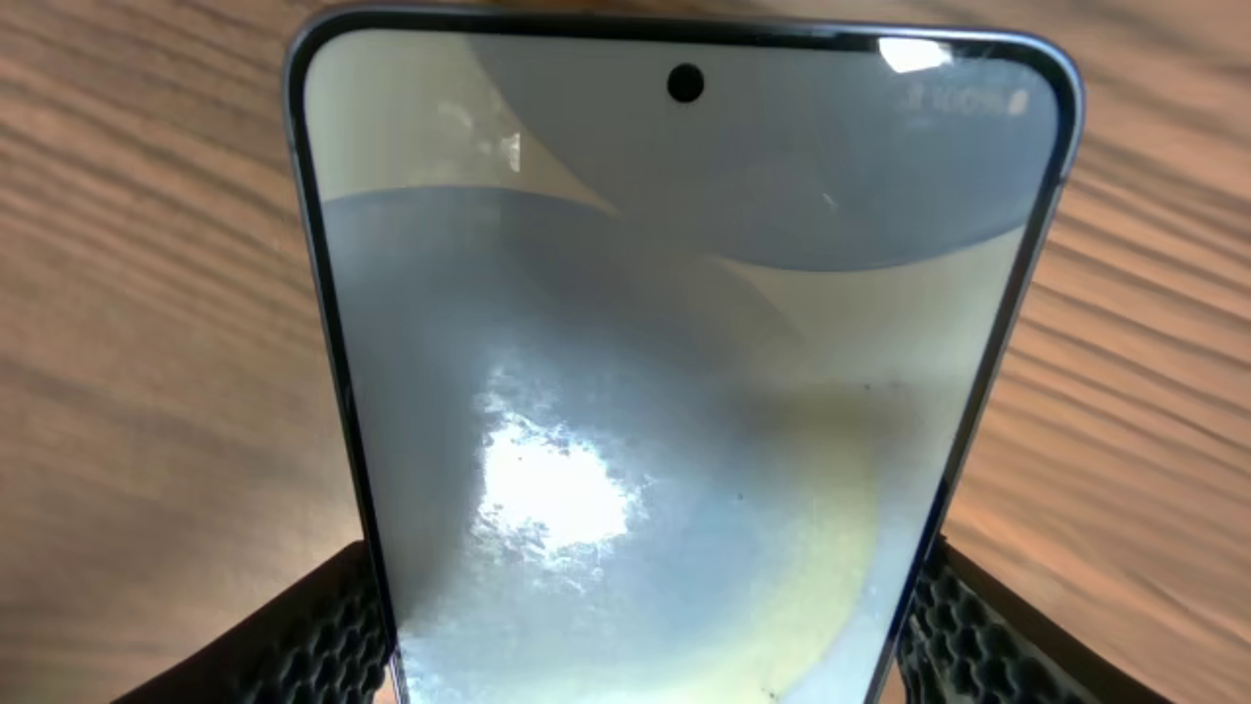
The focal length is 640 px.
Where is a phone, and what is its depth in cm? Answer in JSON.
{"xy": [675, 225], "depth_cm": 6.3}
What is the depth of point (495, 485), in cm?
7.9
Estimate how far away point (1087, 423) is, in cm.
16.0
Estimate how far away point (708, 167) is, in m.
0.06
